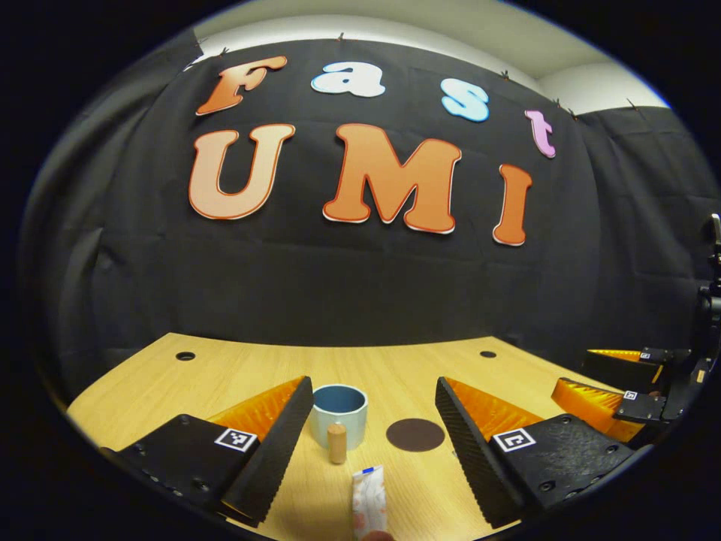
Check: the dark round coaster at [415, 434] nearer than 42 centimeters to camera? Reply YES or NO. YES
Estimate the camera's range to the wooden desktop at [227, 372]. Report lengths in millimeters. 412 millimeters, roughly.
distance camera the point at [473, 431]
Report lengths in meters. Looks like 0.071 meters.
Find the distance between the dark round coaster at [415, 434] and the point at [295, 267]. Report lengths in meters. Just about 0.542 meters.
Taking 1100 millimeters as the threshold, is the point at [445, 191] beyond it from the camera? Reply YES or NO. NO
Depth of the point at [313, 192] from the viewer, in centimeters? Approximately 61.4 centimeters.
